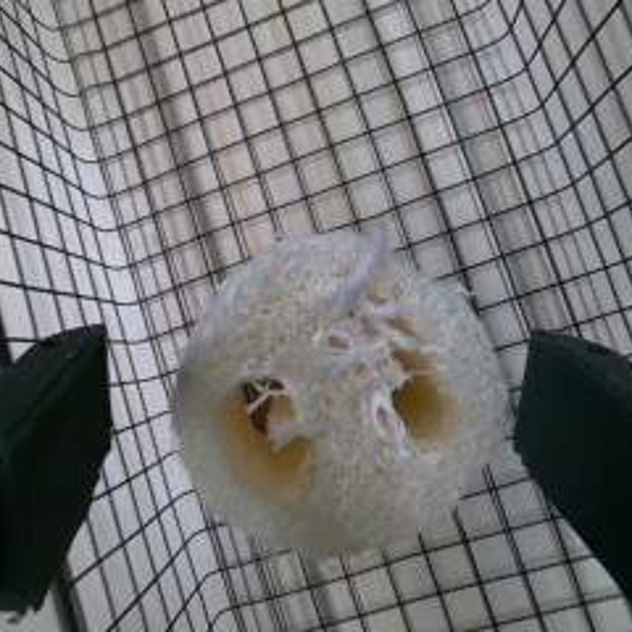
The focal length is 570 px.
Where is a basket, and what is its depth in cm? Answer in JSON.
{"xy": [167, 132], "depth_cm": 19.8}
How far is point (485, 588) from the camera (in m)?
0.173
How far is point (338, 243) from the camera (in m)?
0.098
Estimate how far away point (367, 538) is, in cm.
10.6
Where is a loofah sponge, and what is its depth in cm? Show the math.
Location: (341, 406)
Opposite edges: (208, 310), (464, 486)
Span in the image = √((464 − 208)² + (486 − 310)²) = 311 px
Physical span ≈ 5.6 cm
Distance = focal length × physical span / span in the image = 570 × 5.6 / 311 = 10.3 cm
